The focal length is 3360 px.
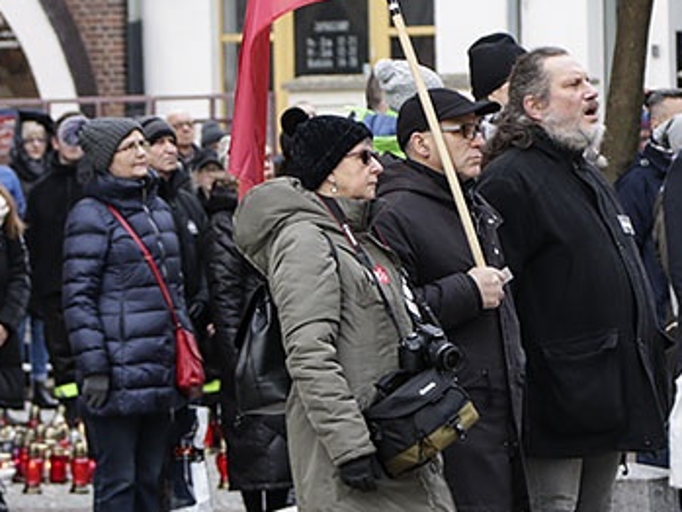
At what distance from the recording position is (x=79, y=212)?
14450 mm

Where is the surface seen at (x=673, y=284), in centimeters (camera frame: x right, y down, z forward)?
(129, 11, 1305)

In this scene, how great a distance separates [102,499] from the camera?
14291mm

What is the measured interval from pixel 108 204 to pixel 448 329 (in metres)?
4.40

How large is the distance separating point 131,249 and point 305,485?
483 centimetres

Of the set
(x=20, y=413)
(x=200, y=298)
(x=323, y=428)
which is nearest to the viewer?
(x=323, y=428)

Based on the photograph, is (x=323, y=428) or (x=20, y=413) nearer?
(x=323, y=428)

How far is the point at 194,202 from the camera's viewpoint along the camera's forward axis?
15.9 metres

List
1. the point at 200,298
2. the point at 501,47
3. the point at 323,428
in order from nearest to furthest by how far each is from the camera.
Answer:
the point at 323,428, the point at 501,47, the point at 200,298

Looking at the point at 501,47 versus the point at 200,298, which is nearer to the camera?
the point at 501,47

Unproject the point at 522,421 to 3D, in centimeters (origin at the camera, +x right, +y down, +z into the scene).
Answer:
(57, 52, 1058)

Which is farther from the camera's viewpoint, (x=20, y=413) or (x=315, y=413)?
(x=20, y=413)

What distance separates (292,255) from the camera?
31.6ft

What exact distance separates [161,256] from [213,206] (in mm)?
1993

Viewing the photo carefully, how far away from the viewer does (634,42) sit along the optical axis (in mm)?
16817

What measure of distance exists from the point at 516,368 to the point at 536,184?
0.64 meters

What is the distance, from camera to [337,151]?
9908 millimetres

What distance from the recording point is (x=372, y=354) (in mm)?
9680

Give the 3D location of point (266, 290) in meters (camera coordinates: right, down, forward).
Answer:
(-0.22, 0.10, 10.03)

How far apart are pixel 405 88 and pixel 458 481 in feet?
13.6

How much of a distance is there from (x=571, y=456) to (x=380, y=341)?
1.13 meters

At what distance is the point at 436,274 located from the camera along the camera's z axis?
10410 mm

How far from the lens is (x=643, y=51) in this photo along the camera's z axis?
1707cm
